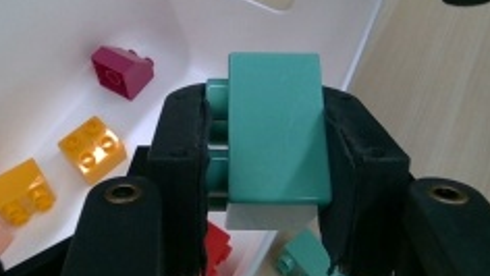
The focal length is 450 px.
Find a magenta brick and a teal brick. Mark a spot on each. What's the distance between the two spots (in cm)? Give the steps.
Magenta brick: at (123, 71), depth ≈ 31.5 cm
Teal brick: at (277, 127), depth ≈ 8.3 cm
Offset across the image ≈ 8.2 cm
Depth offset = 31.5 − 8.3 = 23.2 cm
Straight-line distance = √(offset across the image² + depth offset²) = √(8.2² + 23.2²) = 24.6 cm
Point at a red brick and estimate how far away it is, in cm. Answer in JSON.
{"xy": [216, 252], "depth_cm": 25.5}
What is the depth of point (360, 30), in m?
0.216
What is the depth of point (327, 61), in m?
0.272
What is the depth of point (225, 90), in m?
0.089
